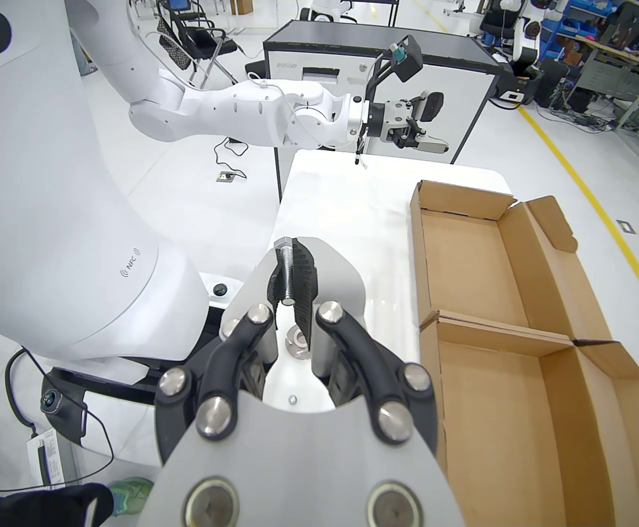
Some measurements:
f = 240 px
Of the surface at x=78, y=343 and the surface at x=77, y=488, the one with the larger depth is the surface at x=77, y=488.
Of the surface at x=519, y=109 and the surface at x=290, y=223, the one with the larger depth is the surface at x=519, y=109.
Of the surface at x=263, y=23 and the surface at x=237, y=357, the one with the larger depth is the surface at x=263, y=23.
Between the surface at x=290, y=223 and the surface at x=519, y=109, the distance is 359.6 cm.
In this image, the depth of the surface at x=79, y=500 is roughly 56.1 cm.
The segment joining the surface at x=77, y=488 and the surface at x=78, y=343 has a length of 76.1 cm.
